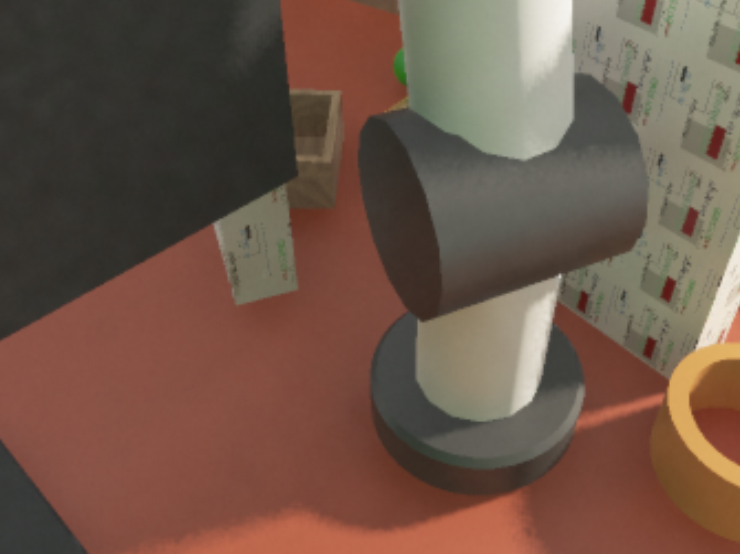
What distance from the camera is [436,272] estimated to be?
0.319 meters

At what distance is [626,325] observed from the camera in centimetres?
49.4

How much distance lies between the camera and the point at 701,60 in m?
0.354

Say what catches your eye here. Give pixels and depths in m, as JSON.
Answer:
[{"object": "box", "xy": [705, 58], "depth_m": 0.351}]

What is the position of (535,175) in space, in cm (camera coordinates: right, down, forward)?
(6.9, -4.2, 31.6)

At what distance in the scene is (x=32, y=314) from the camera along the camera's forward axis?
1.188 feet

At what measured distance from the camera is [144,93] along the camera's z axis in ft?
1.108

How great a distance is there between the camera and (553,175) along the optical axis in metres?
0.318

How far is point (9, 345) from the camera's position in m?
0.529

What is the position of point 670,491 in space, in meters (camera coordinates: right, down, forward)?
(0.168, 0.119, 0.430)

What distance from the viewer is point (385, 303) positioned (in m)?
0.543
